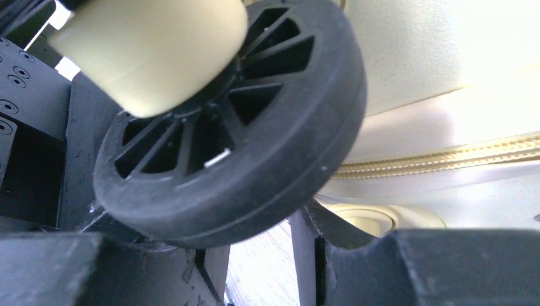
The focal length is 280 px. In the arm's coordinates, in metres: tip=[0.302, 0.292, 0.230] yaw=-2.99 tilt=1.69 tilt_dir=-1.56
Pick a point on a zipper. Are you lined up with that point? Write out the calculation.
Zipper: at (400, 167)
Going straight down, the gripper lands at: (261, 189)
Error right in the picture ≈ 0.061 m
Error up in the picture ≈ -0.010 m, after correcting for the viewing angle (in raw pixels, the point is above the landing spot)
Picture right, in the arm's axes = (cos(yaw), sin(yaw)) = (cos(-2.99), sin(-2.99)) = (-0.989, -0.151)
Picture up, in the arm's axes = (-sin(yaw), cos(yaw)) = (0.151, -0.989)
Move = error right × picture right + error up × picture up = 0.061 × (-0.989, -0.151) + (-0.010) × (0.151, -0.989) = (-0.062, 0.001) m
New position = tip + move = (0.302, 0.292) + (-0.062, 0.001) = (0.240, 0.293) m
Distance to move = √((-0.062)² + 0.001²) = 0.062 m
Lined up (within 0.02 m)? 0.062 ≥ 0.02, so no
